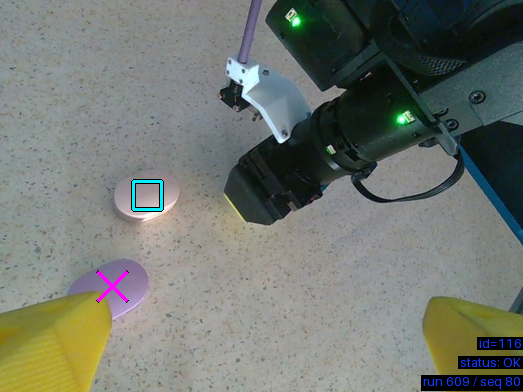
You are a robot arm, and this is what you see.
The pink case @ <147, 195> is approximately 6 centimeters in width.
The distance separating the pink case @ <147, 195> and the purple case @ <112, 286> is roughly 8 centimeters.
